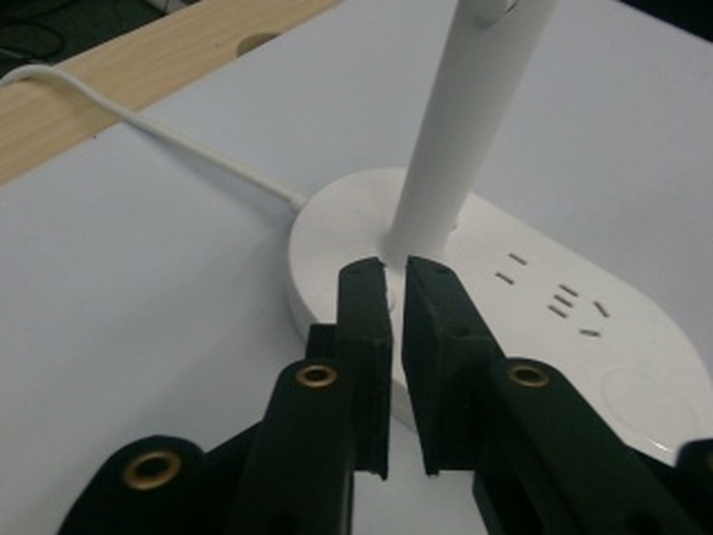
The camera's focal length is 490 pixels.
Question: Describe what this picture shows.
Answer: A dark two-fingered gripper reaches toward a white stand with a rounded base, an upright post, socket slots and a cable, resting on a pale surface.

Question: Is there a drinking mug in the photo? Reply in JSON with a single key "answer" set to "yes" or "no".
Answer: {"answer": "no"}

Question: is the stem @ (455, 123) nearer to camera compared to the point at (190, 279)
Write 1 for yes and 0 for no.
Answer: 1

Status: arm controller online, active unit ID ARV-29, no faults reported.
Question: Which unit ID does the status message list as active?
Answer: The active unit ID is ARV-29.

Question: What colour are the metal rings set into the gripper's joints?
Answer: The rings are a brassy gold colour.

